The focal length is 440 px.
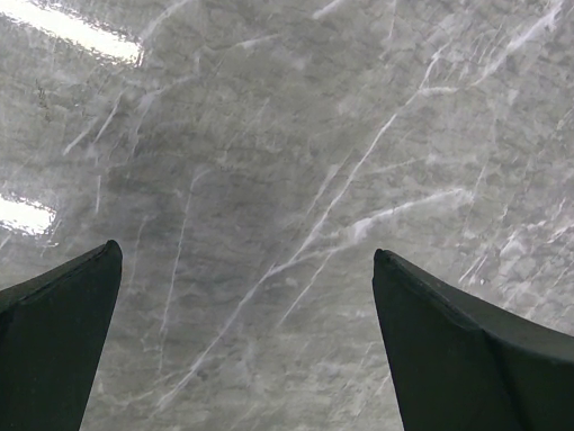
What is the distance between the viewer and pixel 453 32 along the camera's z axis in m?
0.275

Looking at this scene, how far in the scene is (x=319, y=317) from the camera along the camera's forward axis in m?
0.293

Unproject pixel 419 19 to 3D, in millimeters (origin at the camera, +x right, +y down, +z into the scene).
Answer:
(79, -117, 264)

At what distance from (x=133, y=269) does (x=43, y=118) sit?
0.090 m

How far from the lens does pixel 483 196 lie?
0.319 metres

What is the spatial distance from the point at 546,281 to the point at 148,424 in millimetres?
321

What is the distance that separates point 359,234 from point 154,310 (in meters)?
0.135

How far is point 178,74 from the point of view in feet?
0.725

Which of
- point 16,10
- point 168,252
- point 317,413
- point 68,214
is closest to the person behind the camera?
point 16,10

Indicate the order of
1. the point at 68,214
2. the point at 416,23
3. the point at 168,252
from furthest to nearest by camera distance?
the point at 416,23
the point at 168,252
the point at 68,214

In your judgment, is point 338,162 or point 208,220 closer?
point 208,220

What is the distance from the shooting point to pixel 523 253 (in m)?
0.350

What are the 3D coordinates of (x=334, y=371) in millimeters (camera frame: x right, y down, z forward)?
(33, 108, 310)

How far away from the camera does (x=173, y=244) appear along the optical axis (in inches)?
9.57

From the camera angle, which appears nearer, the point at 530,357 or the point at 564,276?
the point at 530,357

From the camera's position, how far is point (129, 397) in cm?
25.7

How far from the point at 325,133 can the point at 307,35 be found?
0.056 meters

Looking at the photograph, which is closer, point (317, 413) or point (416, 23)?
point (416, 23)

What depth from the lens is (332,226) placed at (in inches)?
10.97

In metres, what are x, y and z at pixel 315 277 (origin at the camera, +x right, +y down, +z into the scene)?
(0.018, 0.039, 0.284)

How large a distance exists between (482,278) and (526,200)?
0.218ft

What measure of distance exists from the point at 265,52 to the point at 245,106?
30 mm

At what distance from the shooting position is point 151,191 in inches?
9.10
